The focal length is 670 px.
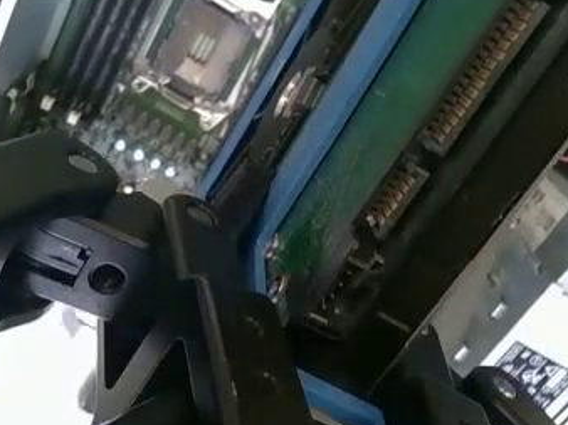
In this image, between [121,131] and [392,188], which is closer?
[392,188]

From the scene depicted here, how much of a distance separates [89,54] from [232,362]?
17.68 inches

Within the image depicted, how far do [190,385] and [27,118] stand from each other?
46.0 cm

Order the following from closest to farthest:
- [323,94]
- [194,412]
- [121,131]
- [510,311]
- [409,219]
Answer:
[194,412] < [409,219] < [323,94] < [510,311] < [121,131]

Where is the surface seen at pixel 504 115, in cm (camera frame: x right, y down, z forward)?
(3.3, -1.5, 10.1)

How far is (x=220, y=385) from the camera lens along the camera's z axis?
78 millimetres

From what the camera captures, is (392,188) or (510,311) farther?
(510,311)

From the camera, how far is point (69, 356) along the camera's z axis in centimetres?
62.0

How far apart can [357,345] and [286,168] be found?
43 millimetres

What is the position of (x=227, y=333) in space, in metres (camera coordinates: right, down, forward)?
(-0.007, 0.016, 0.087)

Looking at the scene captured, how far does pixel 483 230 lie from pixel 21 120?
44.7cm

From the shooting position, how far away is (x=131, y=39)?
48.3 centimetres

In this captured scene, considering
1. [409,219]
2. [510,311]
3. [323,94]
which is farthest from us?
[510,311]

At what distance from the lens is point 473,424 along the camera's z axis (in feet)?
0.32

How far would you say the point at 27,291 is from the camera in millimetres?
105

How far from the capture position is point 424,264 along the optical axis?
108 millimetres

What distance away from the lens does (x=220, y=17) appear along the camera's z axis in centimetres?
47.4

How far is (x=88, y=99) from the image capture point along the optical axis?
0.50 m

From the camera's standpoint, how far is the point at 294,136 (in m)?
0.14

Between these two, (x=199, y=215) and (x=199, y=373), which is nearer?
(x=199, y=373)

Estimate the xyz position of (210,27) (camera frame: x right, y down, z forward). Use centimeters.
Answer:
(-5.2, -13.1, 47.8)

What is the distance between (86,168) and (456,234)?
61mm

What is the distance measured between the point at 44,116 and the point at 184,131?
0.346ft
